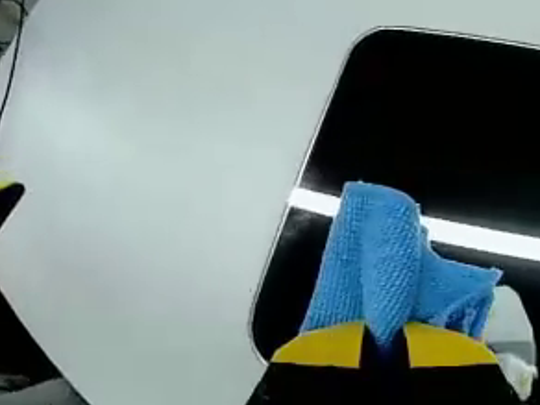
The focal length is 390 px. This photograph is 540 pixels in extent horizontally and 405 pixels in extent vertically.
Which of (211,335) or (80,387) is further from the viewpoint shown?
(80,387)

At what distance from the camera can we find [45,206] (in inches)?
10.01

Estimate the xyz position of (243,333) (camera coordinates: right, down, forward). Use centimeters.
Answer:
(-1.3, 5.5, 15.7)

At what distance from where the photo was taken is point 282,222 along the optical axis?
6.38 inches

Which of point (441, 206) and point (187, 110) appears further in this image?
point (187, 110)

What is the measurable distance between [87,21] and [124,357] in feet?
1.030

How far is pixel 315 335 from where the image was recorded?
0.326ft

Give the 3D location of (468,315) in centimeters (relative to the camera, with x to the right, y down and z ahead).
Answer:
(5.7, 3.6, 10.2)

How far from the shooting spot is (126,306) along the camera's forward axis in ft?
0.629

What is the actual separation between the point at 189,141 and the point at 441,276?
14.3 cm

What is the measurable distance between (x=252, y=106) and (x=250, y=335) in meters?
0.106

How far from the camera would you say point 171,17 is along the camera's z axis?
0.812 ft

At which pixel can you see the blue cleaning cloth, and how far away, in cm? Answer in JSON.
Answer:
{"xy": [387, 265], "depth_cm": 10.3}

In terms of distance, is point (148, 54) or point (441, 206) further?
point (148, 54)

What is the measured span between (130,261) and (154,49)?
140mm

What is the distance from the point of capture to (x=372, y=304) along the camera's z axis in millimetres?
102

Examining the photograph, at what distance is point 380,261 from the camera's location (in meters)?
0.105

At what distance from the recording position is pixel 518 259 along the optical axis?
0.371 ft
